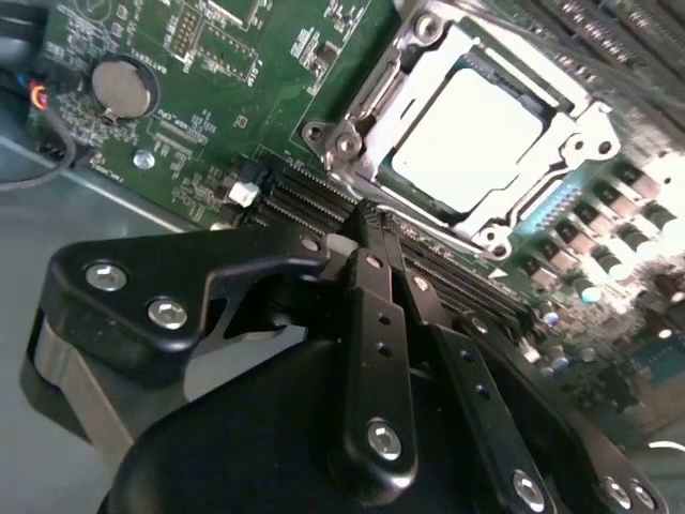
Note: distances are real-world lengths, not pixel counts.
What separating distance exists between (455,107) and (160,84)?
10.6cm

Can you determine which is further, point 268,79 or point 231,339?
point 268,79

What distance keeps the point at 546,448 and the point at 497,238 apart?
9.9 cm

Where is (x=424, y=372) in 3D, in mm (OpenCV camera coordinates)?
(18, 26, 93)

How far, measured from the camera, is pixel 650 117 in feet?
0.49

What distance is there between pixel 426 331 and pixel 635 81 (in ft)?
0.40

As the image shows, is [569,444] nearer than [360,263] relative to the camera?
Yes

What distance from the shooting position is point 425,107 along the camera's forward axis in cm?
14.7

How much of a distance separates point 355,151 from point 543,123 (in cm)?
6.6

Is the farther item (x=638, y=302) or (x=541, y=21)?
(x=638, y=302)

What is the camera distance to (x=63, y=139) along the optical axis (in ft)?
0.53

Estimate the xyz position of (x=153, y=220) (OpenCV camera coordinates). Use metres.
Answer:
(-0.077, -0.014, 0.175)

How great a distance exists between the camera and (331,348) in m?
0.09

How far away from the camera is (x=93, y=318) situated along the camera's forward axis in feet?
0.21

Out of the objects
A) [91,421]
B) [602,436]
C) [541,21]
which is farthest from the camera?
[541,21]

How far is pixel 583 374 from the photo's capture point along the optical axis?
0.739ft

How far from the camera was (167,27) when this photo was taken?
0.468ft

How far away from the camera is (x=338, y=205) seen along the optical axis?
0.17 m

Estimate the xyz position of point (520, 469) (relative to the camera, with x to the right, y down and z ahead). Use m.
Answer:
(0.029, 0.034, 0.067)

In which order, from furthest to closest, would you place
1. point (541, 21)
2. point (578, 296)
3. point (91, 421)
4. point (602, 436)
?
point (578, 296)
point (541, 21)
point (602, 436)
point (91, 421)

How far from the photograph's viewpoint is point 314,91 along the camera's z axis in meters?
0.15

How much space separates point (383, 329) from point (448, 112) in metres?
0.09

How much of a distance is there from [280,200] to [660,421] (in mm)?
207
